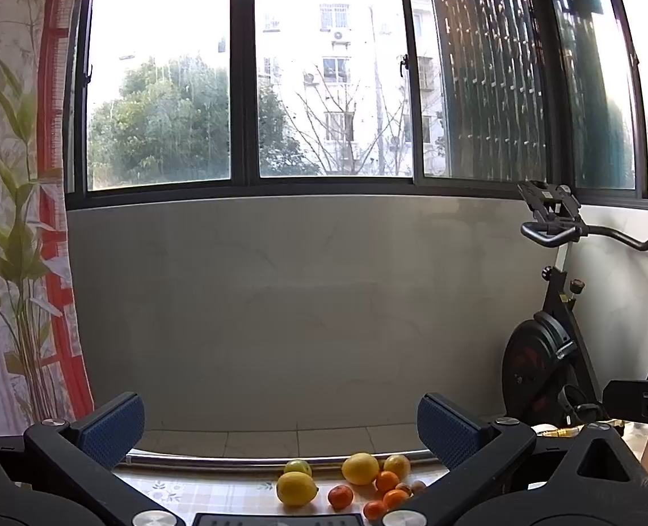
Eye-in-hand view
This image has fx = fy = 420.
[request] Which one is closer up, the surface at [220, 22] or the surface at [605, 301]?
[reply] the surface at [605, 301]
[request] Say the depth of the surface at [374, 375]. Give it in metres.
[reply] 1.72 meters
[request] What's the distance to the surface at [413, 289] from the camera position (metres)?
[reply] 1.69 meters
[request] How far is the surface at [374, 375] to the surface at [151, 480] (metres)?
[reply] 1.22 meters
